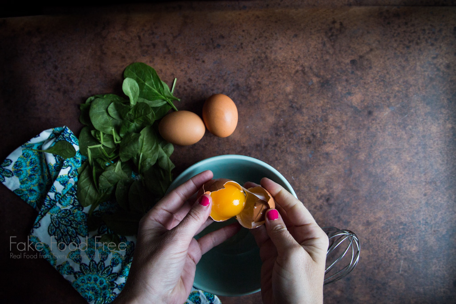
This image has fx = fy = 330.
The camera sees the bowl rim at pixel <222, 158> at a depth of 36.2 centimetres.
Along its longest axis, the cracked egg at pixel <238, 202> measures 7.6 centimetres.
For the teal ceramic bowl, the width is 15.9 centimetres.
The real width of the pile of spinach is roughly 11.5 centimetres.
